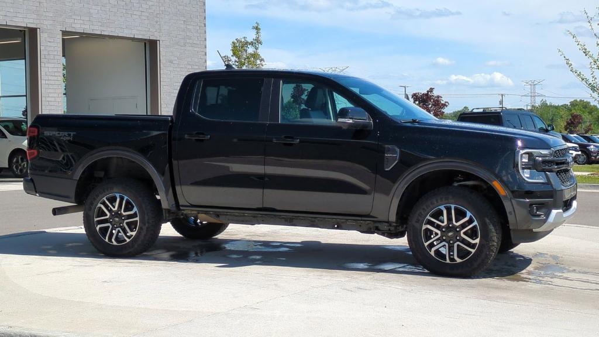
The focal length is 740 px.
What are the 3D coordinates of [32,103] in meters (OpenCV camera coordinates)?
(-8.62, -2.11, 23.77)

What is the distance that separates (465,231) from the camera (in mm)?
6980

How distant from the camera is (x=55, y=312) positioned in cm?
566

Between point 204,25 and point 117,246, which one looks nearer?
point 117,246

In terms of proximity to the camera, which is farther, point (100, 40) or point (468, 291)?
point (100, 40)

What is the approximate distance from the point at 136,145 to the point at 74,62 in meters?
23.2

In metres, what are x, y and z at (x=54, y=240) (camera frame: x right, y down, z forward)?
(-3.18, 0.94, 9.55)

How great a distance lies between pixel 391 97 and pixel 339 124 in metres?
0.92

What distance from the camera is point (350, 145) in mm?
7309

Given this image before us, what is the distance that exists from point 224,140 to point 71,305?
2.56 m

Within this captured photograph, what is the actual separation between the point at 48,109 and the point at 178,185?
17261 millimetres

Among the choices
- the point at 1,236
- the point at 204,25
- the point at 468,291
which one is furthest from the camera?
the point at 204,25

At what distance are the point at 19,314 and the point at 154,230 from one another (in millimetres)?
2626

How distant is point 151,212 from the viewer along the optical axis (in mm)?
8094

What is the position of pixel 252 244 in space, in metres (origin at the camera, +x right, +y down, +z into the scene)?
(-0.59, 0.96, 9.28)

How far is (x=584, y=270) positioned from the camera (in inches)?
302

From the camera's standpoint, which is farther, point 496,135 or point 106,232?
point 106,232

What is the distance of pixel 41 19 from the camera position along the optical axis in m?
23.5

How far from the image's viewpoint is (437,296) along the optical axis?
20.4 ft

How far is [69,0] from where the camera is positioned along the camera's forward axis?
79.3 ft

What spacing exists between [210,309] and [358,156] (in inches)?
93.3

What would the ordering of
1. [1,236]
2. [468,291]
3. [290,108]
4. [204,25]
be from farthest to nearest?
[204,25], [1,236], [290,108], [468,291]

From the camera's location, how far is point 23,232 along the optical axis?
1021cm
